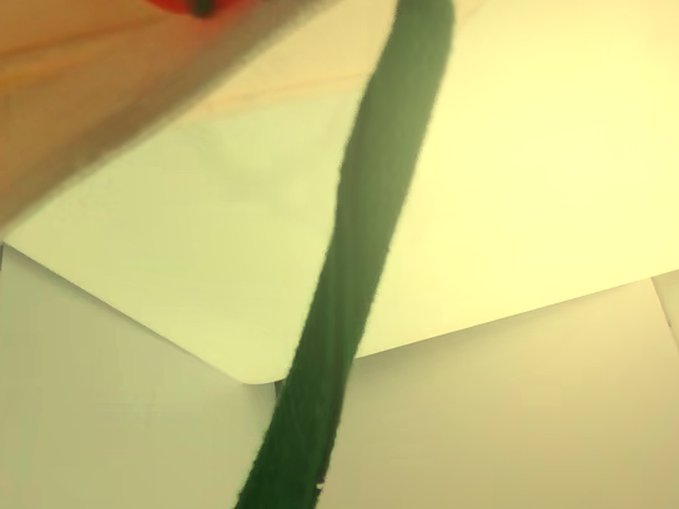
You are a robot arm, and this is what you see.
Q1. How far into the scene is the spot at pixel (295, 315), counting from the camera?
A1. Roughly 25.5 in

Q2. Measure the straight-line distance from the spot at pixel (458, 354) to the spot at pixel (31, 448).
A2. Roughly 16.5 in

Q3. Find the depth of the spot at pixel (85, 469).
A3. Roughly 19.7 in

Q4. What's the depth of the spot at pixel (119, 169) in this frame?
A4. Roughly 17.7 in

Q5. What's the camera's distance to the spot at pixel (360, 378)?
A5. Roughly 31.0 in

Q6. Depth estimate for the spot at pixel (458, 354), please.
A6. Roughly 29.6 in

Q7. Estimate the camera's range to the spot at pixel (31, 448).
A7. Roughly 18.1 in

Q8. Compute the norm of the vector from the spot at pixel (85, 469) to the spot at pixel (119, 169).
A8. Roughly 7.9 in

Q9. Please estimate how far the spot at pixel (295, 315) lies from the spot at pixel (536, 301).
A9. Roughly 8.8 in

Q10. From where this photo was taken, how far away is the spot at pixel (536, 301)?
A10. Roughly 27.4 in

